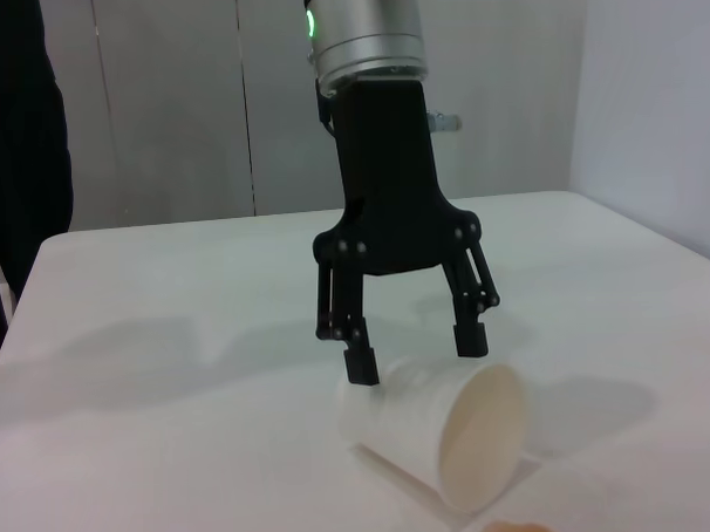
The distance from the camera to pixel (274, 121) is 1647 millimetres.
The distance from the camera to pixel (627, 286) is 607 millimetres.
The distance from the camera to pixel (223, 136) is 1653 millimetres.
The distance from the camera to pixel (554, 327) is 536 millimetres.
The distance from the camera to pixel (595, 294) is 591 millimetres.
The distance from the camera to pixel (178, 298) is 578 millimetres.
